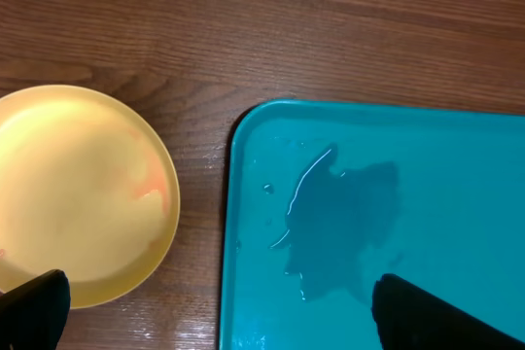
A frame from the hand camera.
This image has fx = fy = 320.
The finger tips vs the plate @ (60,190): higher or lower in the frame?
lower
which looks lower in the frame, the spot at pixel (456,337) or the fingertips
the spot at pixel (456,337)
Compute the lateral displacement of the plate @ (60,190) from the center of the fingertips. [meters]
0.141 left
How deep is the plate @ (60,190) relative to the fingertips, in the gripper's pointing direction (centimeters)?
17.1
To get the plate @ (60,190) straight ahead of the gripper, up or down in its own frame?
down
